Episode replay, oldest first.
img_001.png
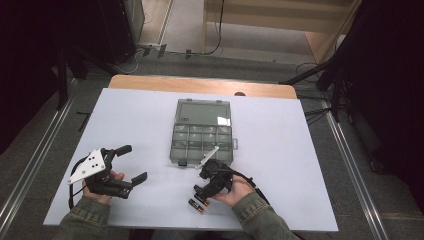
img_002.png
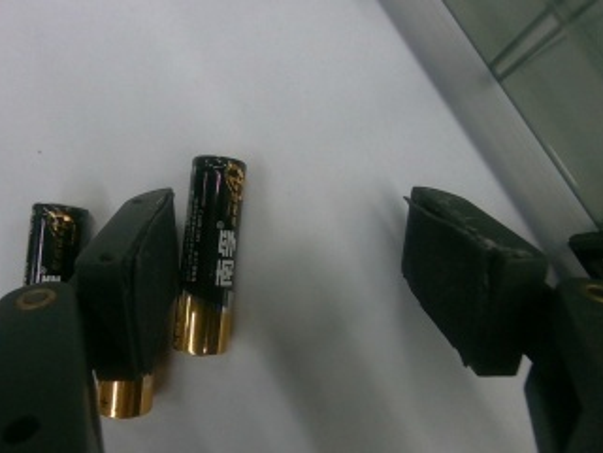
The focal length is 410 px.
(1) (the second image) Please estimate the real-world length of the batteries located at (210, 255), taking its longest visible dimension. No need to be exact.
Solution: Approximately 5 cm
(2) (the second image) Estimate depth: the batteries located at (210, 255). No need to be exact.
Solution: Approximately 10 cm
